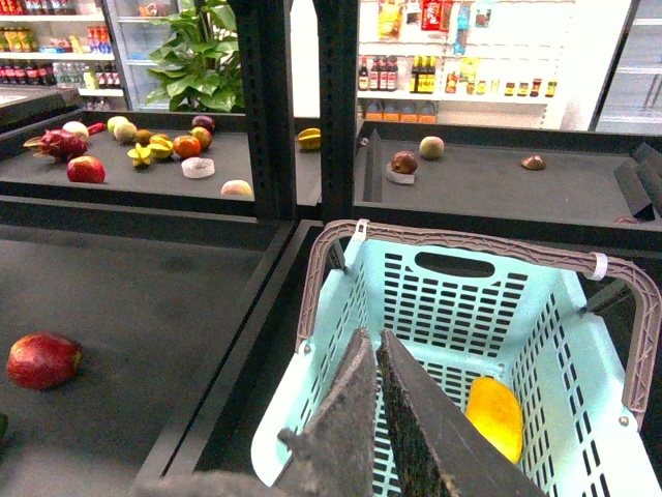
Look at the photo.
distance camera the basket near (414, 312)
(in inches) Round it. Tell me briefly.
The basket near (414, 312) has a depth from the camera of 25 inches.
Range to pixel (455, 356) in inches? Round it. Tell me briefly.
The camera sees pixel (455, 356) at a depth of 25 inches.
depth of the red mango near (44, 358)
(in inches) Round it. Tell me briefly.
The camera sees the red mango near (44, 358) at a depth of 22 inches.
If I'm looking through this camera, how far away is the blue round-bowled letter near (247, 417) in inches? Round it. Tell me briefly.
No blue round-bowled letter in view, so I can't say.
